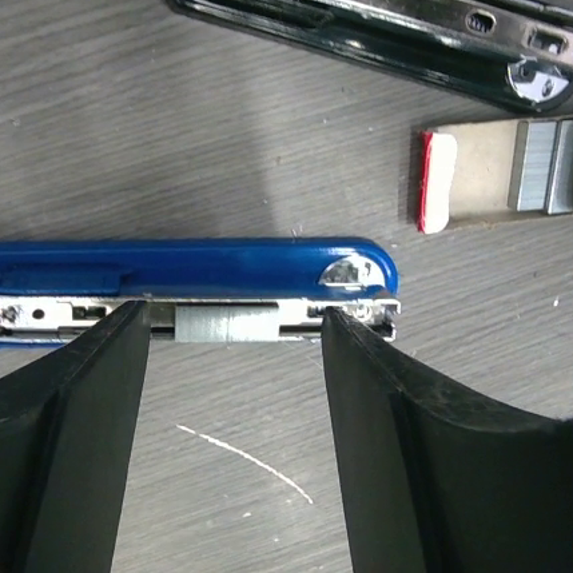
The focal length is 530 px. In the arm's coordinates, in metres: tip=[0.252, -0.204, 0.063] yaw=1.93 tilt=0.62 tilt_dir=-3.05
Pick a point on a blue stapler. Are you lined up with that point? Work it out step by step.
Blue stapler: pixel (223, 291)
Spot straight below the gripper: (220, 286)
Gap right in the picture ≈ 0.001 m
Gap up in the picture ≈ -0.001 m
Picture right, in the arm's axes = (cos(yaw), sin(yaw)) = (cos(1.93), sin(1.93)) = (-0.352, 0.936)
Picture up, in the arm's axes = (-sin(yaw), cos(yaw)) = (-0.936, -0.352)
Move = gap right × picture right + gap up × picture up = 0.001 × (-0.352, 0.936) + (-0.001) × (-0.936, -0.352) = (0.001, 0.001) m
New position = tip + move = (0.252, -0.204) + (0.001, 0.001) = (0.253, -0.203) m
Length of the move = √(0.001² + 0.001²) = 0.001 m
Lined up (within 0.02 m)? 0.001 < 0.02, so yes
